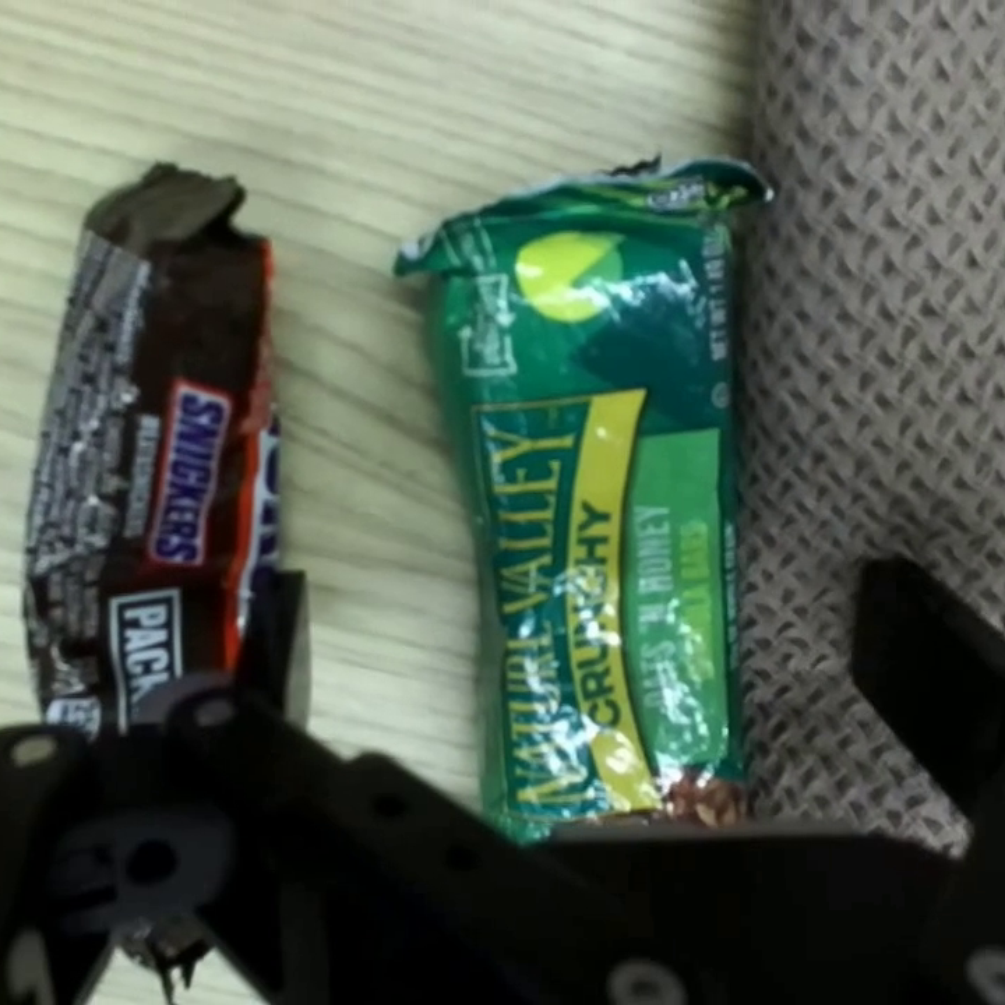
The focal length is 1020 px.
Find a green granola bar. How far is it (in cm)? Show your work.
Location: (593, 529)
Edges: (574, 180), (675, 783)
Span in pixels = sqrt((675 - 574)^2 + (783 - 180)^2) = 611 px
True span: about 9.4 cm
Depth = focal length * true span / span in pixels = 1020 * 9.4 / 611 = 15.7 cm
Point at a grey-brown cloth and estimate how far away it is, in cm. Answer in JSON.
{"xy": [942, 420], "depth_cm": 15.2}
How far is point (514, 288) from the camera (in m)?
0.14
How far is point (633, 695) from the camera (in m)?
0.16
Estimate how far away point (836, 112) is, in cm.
13.9
